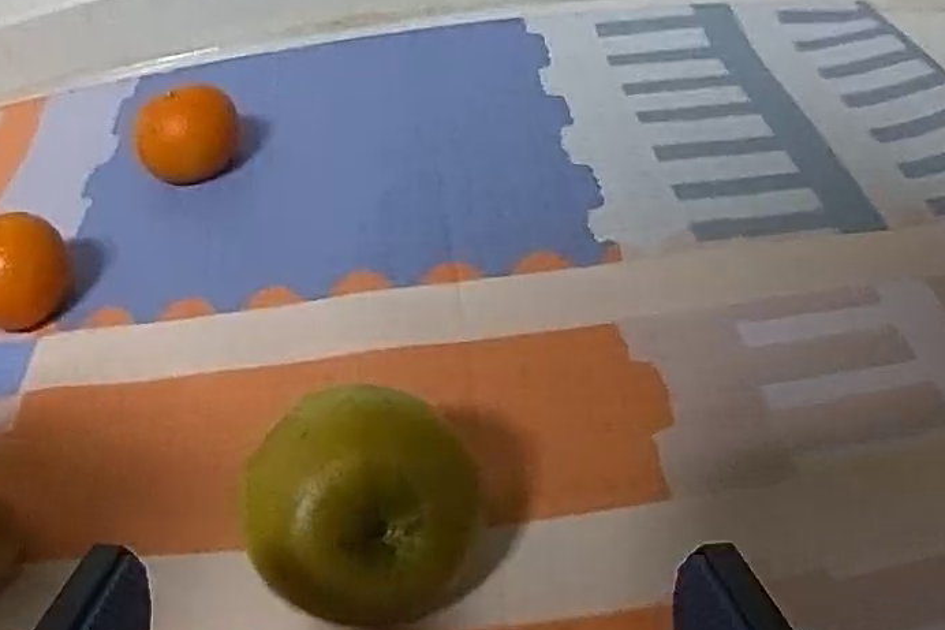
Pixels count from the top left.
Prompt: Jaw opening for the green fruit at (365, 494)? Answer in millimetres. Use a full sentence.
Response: The green fruit at (365, 494) has a width of 46 mm.

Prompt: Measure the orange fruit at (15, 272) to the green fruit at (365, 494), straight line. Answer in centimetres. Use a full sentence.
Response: The vector from the orange fruit at (15, 272) to the green fruit at (365, 494) has a length of 16.1 cm.

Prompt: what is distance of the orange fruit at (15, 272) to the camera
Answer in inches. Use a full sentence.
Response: The orange fruit at (15, 272) appears at a camera distance of 9.8 in.

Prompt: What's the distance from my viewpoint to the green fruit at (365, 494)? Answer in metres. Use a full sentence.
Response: Seen from the camera, the green fruit at (365, 494) lies at a depth of 0.150 m.

